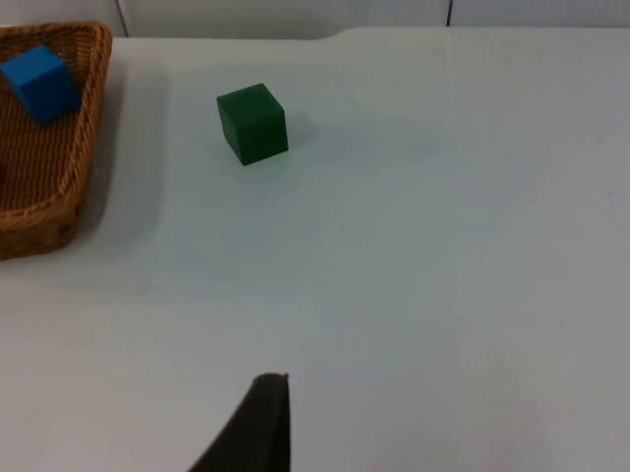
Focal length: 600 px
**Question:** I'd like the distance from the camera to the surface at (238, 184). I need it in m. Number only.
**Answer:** 0.559

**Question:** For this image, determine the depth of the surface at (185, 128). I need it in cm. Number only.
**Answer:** 61.4

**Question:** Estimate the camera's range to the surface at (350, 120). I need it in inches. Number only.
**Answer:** 24.1

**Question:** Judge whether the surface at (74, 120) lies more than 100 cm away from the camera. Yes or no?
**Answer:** no

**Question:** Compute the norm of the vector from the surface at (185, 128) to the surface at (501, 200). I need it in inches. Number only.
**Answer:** 12.5

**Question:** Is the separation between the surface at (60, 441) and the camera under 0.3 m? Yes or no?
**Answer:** no

